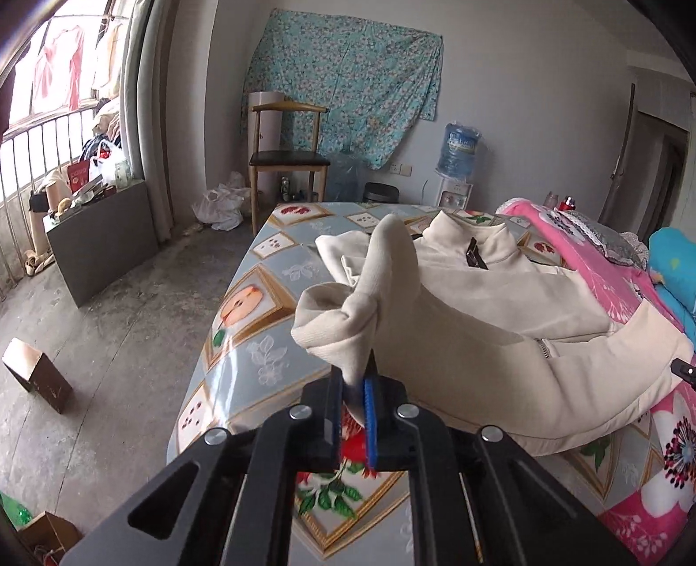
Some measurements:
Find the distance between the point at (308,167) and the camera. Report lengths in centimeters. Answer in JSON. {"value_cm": 122.8}
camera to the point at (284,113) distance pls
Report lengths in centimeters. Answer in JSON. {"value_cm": 157.1}
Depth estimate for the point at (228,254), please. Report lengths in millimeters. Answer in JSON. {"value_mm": 1210}
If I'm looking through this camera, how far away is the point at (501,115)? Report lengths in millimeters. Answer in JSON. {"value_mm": 1548}
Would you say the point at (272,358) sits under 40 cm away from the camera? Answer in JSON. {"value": true}
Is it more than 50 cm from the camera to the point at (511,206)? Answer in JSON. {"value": true}
